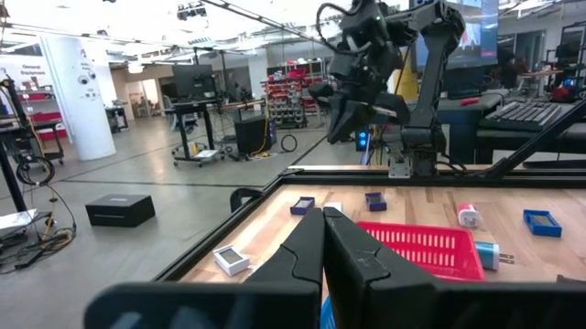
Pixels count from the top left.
[INFO] sensor-to-spot at pixel (57,34) distance (centimeters): 449
[INFO] more distant: the spot at pixel (172,162) or the spot at pixel (153,188): spot at pixel (172,162)
[INFO] the spot at pixel (83,285) camera range (centimeters): 184
[INFO] the spot at pixel (284,42) z-depth (centimeters): 501
[INFO] foreground pick, the spot at pixel (60,224) vs the spot at pixel (16,43): spot at pixel (60,224)
[INFO] Distance (the spot at pixel (16,43), the spot at pixel (284,42)) (centimeters): 414
